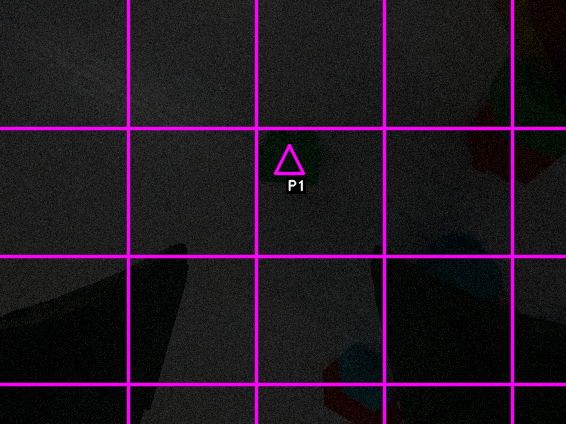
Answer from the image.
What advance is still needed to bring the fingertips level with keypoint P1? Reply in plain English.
Along the gripper's pointing direction, keypoint P1 lies ahead of the fingertips by 53 mm.
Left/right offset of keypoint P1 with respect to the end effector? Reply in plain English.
With respect to the gripper tips, the lateral displacement of keypoint P1 is 5 mm to the right.
